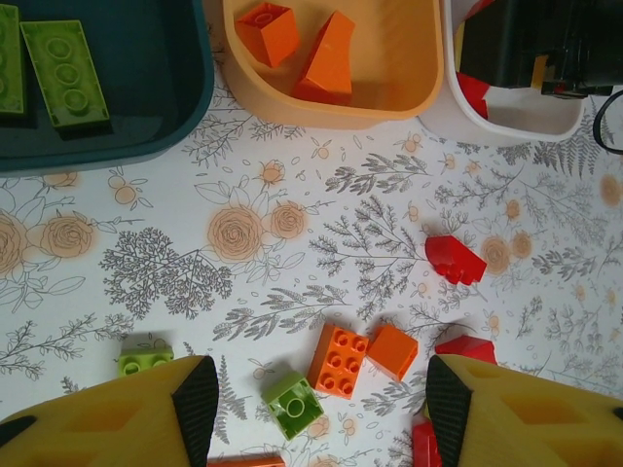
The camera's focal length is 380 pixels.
To push the orange brick at pixel (339,360) toward the red brick at pixel (456,259), which side of the orange brick at pixel (339,360) does my hand go on, right or left, from the camera's view? left
Looking at this photo, which side of the red brick at pixel (456,259) holds the green brick at pixel (293,403), right or left? left
If you had to point to where the teal tub at pixel (146,117) is, would you point right or left of centre? left
